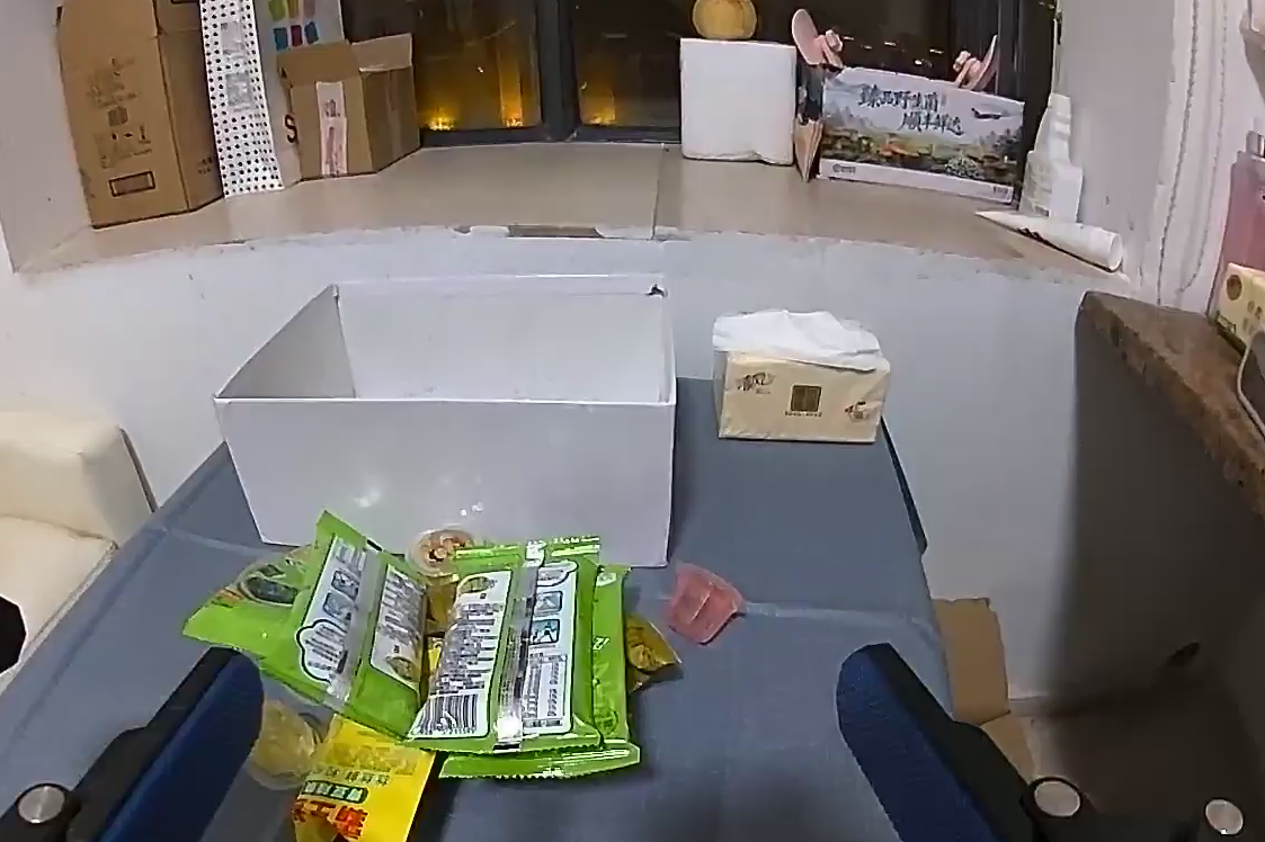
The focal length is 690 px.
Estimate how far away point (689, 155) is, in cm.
90.9
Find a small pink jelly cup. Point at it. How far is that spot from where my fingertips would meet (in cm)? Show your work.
Where the fingertips would meet: pixel (549, 644), depth ≈ 12.9 cm
Small pink jelly cup: pixel (703, 598), depth ≈ 36.2 cm
Forward = object depth − fingertip depth = 36.2 − 12.9 = 23.3 cm
Right of the fingertips ≈ 8.5 cm
Down from the fingertips ≈ 4.1 cm
Straight-line distance = √(forward² + right² + down²) = √(23.3² + 8.5² + 4.1²) = 25.1 cm
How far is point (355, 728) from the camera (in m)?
0.31
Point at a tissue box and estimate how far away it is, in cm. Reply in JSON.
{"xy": [766, 400], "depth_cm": 51.8}
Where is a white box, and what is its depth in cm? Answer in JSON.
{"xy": [490, 404], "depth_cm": 37.6}
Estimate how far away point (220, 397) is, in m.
0.41
